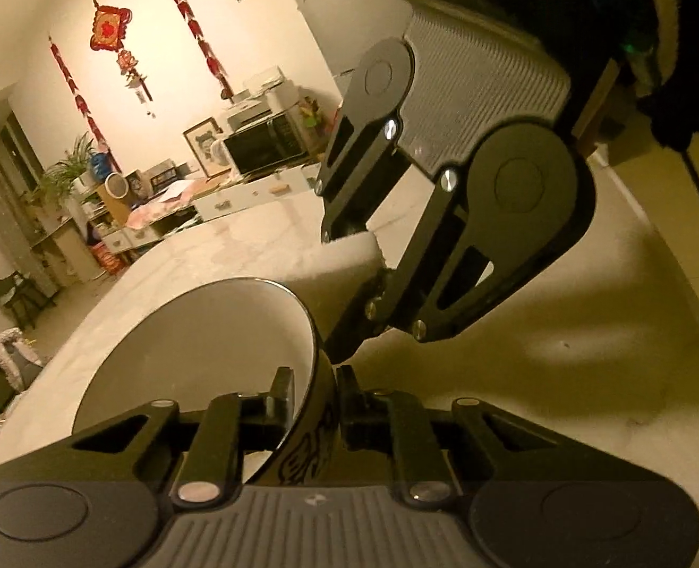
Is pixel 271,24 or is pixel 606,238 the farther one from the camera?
pixel 271,24

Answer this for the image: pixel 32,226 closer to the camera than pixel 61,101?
no

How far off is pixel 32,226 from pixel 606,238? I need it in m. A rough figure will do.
4.9 meters

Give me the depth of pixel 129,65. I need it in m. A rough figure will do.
2.1 meters

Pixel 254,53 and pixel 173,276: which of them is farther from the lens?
pixel 254,53

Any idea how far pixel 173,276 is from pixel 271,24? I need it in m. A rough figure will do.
2.0 meters

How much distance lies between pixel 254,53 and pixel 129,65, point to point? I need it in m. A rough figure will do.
1.0 meters

